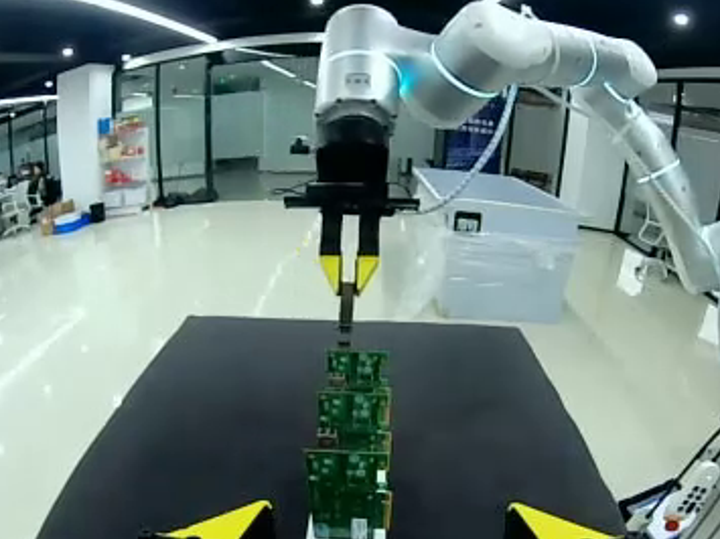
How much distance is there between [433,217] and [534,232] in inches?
24.91

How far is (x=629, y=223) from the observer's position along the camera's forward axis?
15.859 ft

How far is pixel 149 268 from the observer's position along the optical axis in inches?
135.47

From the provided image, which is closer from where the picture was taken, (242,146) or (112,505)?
(112,505)

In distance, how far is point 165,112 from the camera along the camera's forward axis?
17.820 feet

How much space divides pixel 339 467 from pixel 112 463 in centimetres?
35.5

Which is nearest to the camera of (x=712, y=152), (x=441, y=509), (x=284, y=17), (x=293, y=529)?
(x=293, y=529)

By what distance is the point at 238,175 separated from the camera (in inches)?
222.73

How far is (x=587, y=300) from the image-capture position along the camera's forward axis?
302.1 centimetres

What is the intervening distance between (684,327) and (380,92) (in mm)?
3453

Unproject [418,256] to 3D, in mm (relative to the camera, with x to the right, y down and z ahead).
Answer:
(399, -94, 2916)

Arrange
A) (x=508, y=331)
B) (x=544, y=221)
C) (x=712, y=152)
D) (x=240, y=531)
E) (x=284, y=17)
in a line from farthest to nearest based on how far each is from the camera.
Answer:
(x=284, y=17), (x=712, y=152), (x=544, y=221), (x=508, y=331), (x=240, y=531)

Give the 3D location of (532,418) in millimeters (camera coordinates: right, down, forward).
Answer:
(251, 211, 557)

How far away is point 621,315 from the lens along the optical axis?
282.9 centimetres

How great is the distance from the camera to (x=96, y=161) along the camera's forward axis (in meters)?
5.316

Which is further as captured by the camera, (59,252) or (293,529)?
(59,252)

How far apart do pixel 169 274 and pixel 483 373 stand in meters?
3.131

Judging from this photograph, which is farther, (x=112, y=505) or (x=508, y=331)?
(x=508, y=331)

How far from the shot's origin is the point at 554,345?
7.609ft

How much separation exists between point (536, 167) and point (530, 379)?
5.251 meters

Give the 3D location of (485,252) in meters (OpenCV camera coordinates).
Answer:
(0.712, -0.112, 2.375)

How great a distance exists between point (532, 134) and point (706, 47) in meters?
2.652

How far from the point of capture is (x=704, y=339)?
2.512 metres
